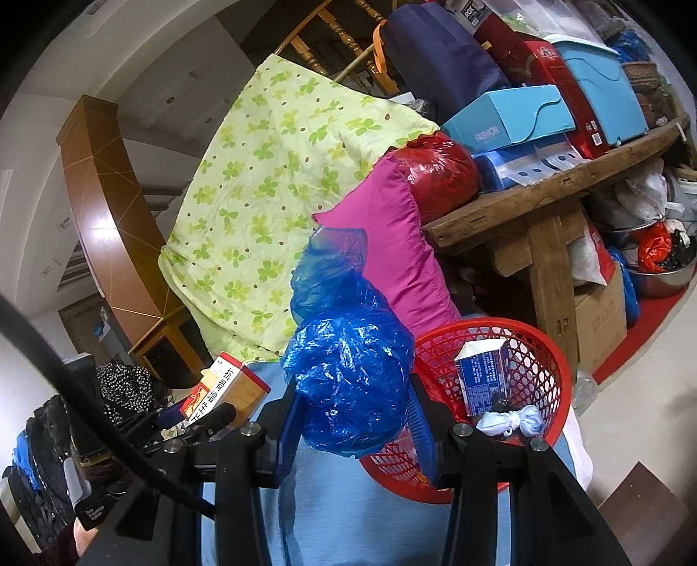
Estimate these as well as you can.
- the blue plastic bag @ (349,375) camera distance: 99 millimeters
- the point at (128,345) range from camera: 1178 millimeters
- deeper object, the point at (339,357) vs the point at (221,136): The point at (221,136)
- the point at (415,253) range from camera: 357 millimeters
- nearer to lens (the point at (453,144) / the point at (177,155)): The point at (453,144)
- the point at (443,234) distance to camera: 395 millimeters
